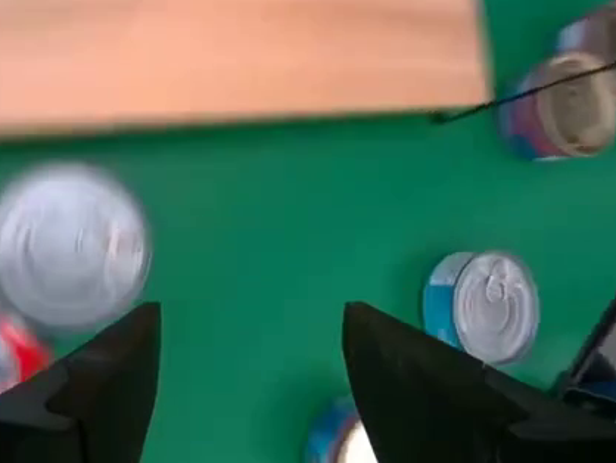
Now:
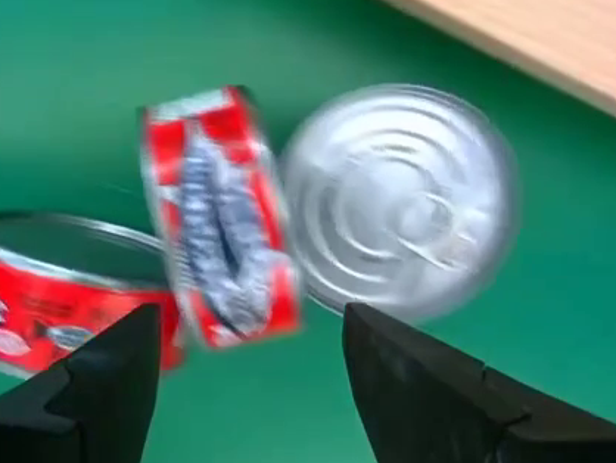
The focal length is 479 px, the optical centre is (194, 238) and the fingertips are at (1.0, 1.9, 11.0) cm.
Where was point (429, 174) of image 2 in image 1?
[81, 212]
